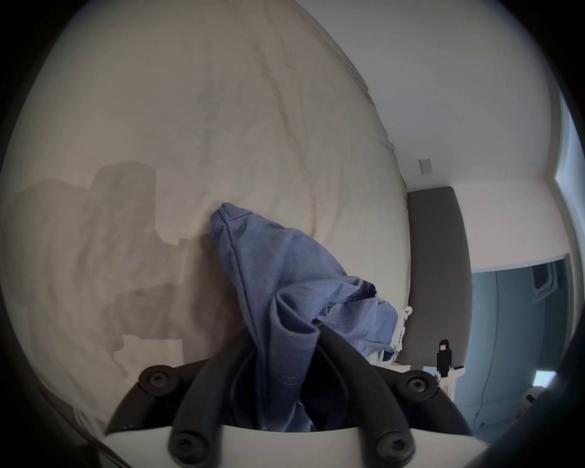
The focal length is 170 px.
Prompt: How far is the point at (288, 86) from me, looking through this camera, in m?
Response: I'd say 0.212m.

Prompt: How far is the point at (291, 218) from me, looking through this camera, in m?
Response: I'd say 0.193m.

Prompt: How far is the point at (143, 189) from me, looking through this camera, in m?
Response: I'd say 0.088m.

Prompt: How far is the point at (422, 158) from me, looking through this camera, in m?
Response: I'd say 1.107m.

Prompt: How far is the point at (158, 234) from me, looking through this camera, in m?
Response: I'd say 0.097m.

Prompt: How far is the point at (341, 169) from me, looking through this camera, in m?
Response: I'd say 0.299m.

